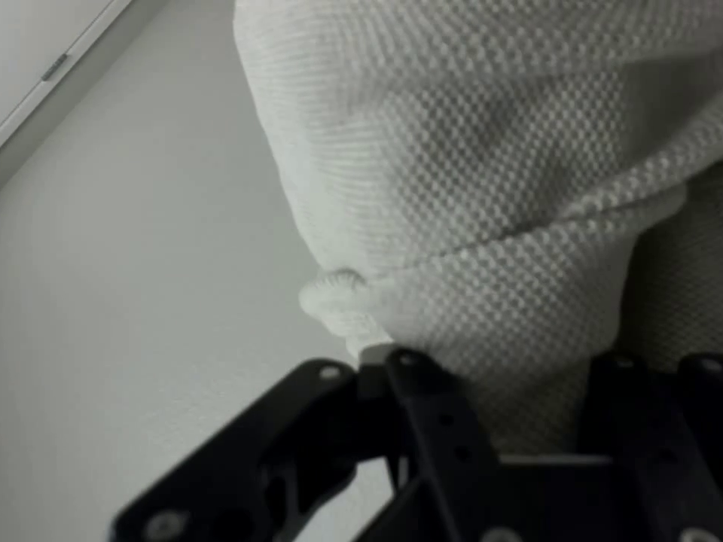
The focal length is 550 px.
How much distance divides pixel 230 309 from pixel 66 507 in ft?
1.365

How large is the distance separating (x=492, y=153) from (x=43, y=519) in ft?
3.522

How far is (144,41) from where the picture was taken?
6.166ft

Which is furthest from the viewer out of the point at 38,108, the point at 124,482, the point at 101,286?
the point at 38,108

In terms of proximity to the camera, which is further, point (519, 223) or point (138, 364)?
point (138, 364)

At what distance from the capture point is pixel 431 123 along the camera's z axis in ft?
0.358

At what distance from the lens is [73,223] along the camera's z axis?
1.454m

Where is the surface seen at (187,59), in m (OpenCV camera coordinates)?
(-0.501, -0.608, 1.594)

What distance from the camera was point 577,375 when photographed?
0.398 feet

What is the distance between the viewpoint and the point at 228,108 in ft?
4.289

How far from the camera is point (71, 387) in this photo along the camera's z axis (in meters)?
1.075

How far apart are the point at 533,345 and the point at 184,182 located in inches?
48.36

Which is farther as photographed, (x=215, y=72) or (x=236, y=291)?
(x=215, y=72)

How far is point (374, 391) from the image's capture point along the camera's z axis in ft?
0.392

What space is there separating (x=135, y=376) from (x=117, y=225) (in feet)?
1.575

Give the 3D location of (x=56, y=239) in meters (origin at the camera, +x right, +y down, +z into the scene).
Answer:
(-0.802, -0.084, 1.458)

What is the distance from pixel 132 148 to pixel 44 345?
0.571 metres

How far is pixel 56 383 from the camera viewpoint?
1.112 m

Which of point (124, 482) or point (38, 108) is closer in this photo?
point (124, 482)

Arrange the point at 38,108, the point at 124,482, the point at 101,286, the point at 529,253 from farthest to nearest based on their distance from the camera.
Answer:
the point at 38,108, the point at 101,286, the point at 124,482, the point at 529,253

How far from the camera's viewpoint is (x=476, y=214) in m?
0.113

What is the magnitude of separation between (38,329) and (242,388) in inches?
28.27

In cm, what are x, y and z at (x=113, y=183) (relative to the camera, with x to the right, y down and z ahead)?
(-64.9, -23.0, 145.0)
